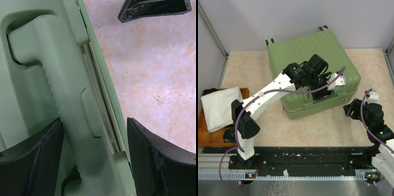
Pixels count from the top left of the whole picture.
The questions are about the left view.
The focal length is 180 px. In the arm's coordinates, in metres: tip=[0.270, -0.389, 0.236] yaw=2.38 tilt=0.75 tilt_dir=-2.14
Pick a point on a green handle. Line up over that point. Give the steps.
Green handle: at (70, 94)
Going straight down, the gripper lands at: (95, 120)
Gap right in the picture ≈ -0.014 m
Gap up in the picture ≈ 0.024 m
Picture right, in the arm's axes = (cos(yaw), sin(yaw)) = (cos(2.38), sin(2.38)) = (-0.724, 0.690)
Picture up, in the arm's axes = (-sin(yaw), cos(yaw)) = (-0.690, -0.724)
Move = gap right × picture right + gap up × picture up = -0.014 × (-0.724, 0.690) + 0.024 × (-0.690, -0.724) = (-0.006, -0.027) m
New position = tip + move = (0.270, -0.389) + (-0.006, -0.027) = (0.264, -0.416) m
Distance to move = √((-0.006)² + (-0.027)²) = 0.028 m
Already lined up (within 0.02 m)? 0.028 ≥ 0.02, so no
